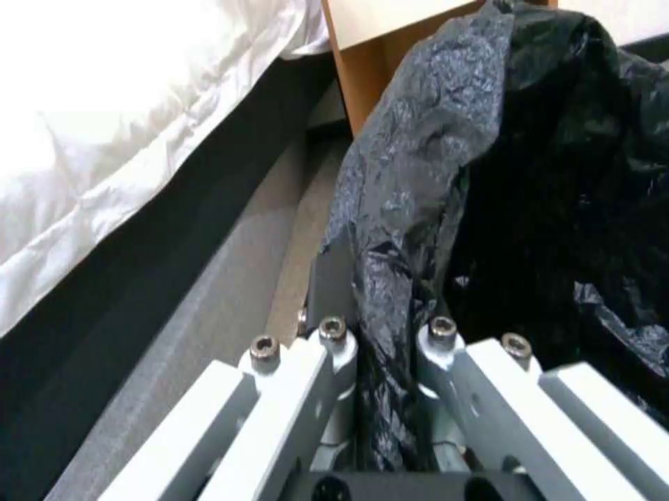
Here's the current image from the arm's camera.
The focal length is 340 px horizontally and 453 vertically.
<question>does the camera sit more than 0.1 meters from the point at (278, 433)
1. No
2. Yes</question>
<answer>1</answer>
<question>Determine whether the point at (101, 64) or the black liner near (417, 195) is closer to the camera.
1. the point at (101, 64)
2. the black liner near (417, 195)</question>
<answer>2</answer>
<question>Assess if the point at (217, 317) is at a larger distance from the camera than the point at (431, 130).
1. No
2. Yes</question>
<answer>2</answer>
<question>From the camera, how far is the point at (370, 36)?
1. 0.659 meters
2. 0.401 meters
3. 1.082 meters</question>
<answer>1</answer>
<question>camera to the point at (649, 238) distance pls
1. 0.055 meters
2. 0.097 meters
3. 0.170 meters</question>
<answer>3</answer>
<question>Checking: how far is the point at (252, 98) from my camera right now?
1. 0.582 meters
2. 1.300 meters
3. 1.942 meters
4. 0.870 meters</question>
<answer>1</answer>
